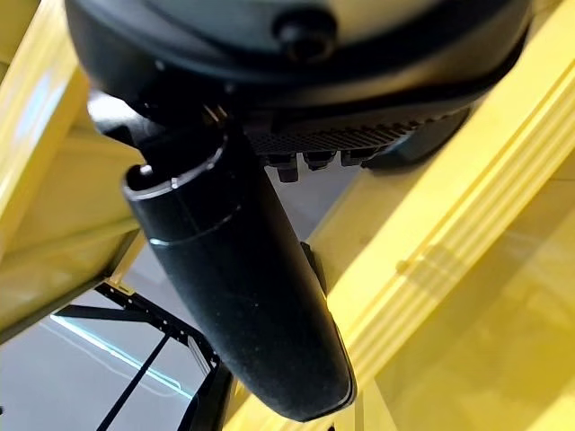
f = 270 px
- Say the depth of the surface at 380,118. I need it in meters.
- About 0.062 m from the camera.
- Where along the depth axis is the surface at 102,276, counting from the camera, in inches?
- That's 26.8 in.
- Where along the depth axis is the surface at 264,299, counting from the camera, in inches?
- 2.7 in, roughly.
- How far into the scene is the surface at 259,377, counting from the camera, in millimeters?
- Roughly 78 mm from the viewpoint.
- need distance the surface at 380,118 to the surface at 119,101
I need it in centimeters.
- Around 5.6 cm, point to point.
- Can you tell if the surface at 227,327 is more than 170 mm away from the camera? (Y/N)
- N.
